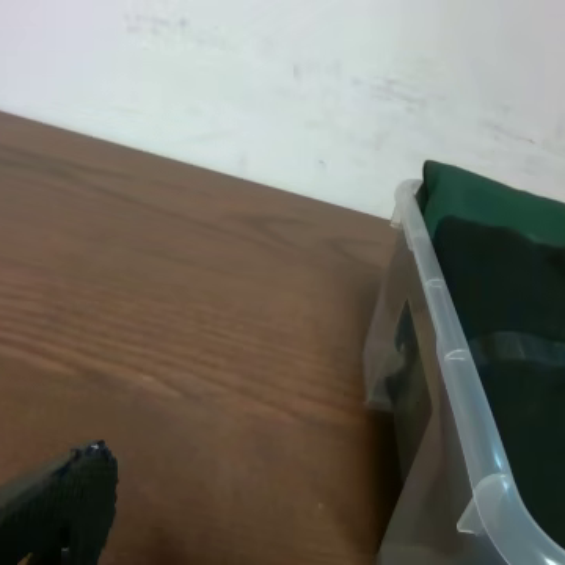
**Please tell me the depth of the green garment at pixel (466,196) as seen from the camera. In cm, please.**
32.1 cm

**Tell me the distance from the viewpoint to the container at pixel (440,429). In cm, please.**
19.1 cm

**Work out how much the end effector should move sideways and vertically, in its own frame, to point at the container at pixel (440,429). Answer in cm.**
right: 3.6 cm and down: 6.1 cm

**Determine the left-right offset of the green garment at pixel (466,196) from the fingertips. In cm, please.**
right: 7.6 cm

